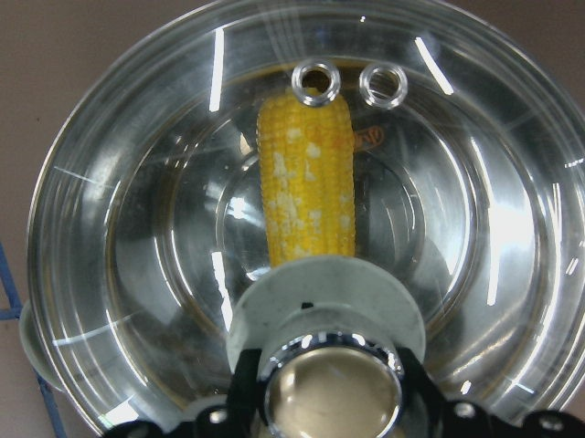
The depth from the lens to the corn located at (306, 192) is 212 millimeters.
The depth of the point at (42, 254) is 176 millimeters.
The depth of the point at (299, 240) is 220 millimeters.
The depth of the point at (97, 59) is 289 millimeters.
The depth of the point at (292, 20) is 163 millimeters.
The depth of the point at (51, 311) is 185 millimeters.
